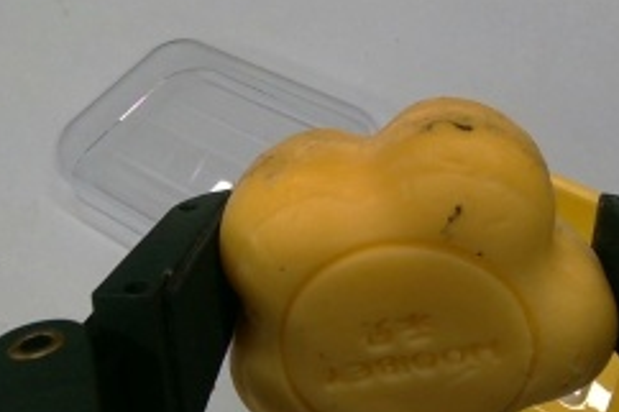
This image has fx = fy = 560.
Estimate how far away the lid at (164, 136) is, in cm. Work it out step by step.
Physical size ≈ 11.5 cm
Endpoints: (68, 183), (286, 77)
Apparent size = sqrt((286 - 68)^2 + (183 - 77)^2) = 242 px
Depth = focal length * physical size / apparent size = 560 * 11.5 / 242 = 26.6 cm
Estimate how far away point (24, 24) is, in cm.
31.6
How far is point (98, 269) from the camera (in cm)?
22.9
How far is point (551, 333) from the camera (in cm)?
7.6
